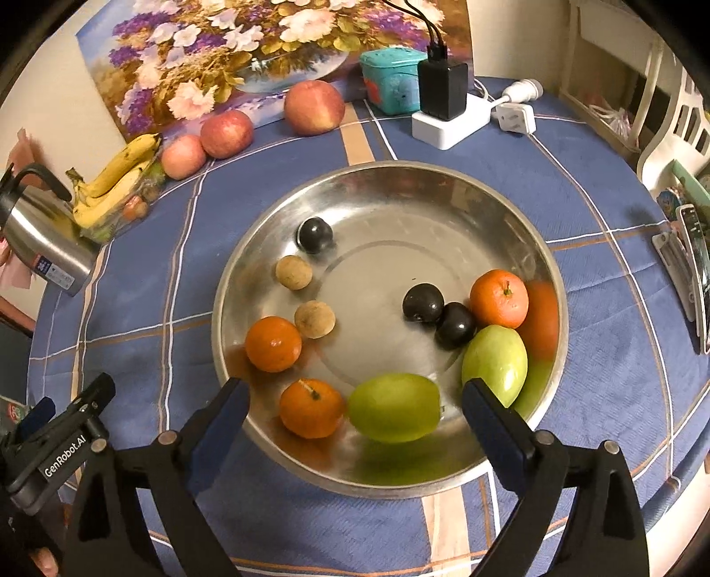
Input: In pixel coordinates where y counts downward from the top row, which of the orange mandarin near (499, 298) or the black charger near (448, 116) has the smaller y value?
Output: the black charger
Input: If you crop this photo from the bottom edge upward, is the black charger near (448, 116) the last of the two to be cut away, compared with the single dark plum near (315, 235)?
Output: yes
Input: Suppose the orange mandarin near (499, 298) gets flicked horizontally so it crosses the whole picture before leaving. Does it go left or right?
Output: left
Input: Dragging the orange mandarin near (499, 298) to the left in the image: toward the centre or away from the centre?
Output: toward the centre
